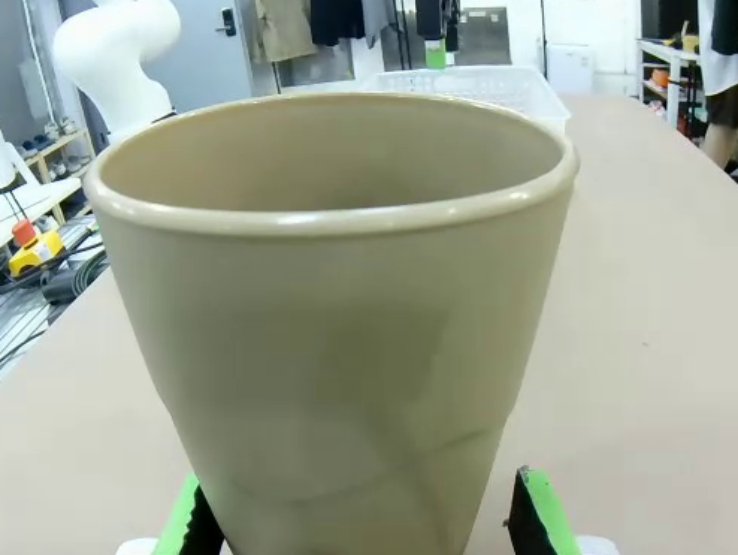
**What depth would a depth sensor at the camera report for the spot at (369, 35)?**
It's about 357.9 centimetres away.

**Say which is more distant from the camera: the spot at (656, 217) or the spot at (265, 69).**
The spot at (265, 69) is more distant.

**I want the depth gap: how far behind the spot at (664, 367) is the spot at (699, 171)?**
Around 23.0 centimetres deeper.

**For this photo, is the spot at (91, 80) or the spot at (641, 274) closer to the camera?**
The spot at (641, 274), by the look of it.

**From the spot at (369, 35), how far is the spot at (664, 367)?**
Around 376.0 centimetres, point to point.

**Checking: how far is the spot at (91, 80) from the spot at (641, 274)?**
Best guess: 72.6 centimetres.

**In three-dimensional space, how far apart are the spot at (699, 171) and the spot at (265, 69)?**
374.6 centimetres

